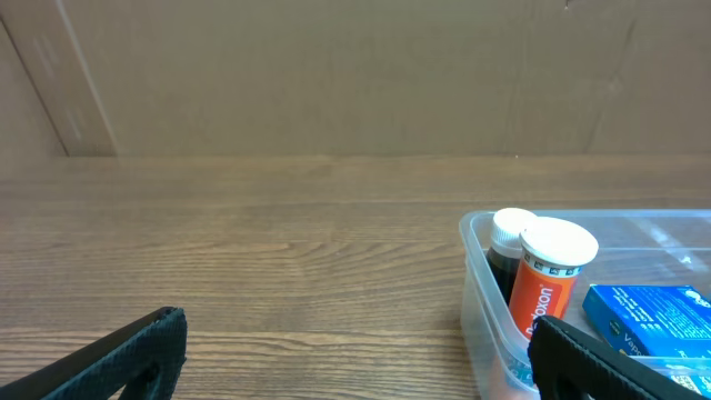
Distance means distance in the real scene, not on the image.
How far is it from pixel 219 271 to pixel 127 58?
404 millimetres

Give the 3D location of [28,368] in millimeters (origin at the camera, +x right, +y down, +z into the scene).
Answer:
(-250, 127, 272)

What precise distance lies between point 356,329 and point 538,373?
223mm

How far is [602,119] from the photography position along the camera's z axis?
57.8 centimetres

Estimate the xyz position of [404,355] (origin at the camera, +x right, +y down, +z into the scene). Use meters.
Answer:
(0.037, 0.120, 0.280)

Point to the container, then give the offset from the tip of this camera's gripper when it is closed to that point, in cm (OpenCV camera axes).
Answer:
(479, 291), offset (7.4, 2.1, 12.1)

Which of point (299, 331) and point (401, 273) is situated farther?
point (401, 273)

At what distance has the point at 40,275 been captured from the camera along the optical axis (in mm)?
364

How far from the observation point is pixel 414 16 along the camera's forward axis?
1.665 feet

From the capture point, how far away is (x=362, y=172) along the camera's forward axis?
0.559 metres

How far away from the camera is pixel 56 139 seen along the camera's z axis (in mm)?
625

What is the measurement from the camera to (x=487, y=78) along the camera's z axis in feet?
1.803

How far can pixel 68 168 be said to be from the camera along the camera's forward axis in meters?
0.593

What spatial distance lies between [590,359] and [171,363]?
0.095 m

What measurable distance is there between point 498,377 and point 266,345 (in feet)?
0.571

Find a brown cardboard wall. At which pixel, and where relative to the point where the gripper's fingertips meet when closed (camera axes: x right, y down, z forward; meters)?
[332,77], offset (-0.037, -0.224, 0.459)

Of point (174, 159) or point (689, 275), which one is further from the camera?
point (174, 159)

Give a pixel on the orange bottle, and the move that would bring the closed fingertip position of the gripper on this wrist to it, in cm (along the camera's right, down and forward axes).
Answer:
(547, 277), offset (9.2, 0.3, 7.6)

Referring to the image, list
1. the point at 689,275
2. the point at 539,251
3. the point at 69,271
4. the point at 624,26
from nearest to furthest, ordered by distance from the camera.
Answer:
the point at 539,251 < the point at 689,275 < the point at 69,271 < the point at 624,26

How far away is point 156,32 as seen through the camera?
52.8 centimetres
